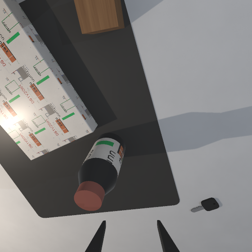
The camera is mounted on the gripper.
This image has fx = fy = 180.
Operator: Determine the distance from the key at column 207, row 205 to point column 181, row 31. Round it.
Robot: Roughly 27 centimeters in a straight line.
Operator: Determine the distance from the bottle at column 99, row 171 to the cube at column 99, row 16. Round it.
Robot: Roughly 16 centimeters in a straight line.
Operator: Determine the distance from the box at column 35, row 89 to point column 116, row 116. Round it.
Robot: Roughly 11 centimeters in a straight line.
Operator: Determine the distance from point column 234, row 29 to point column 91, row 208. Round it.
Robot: Roughly 24 centimeters in a straight line.
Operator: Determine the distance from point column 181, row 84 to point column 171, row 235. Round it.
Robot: Roughly 30 centimeters in a straight line.
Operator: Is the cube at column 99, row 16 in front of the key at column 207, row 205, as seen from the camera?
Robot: Yes.
